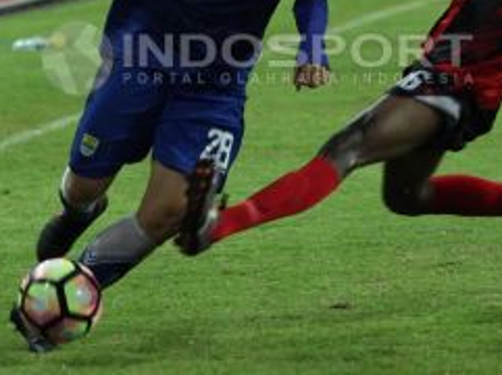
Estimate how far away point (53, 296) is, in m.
8.54
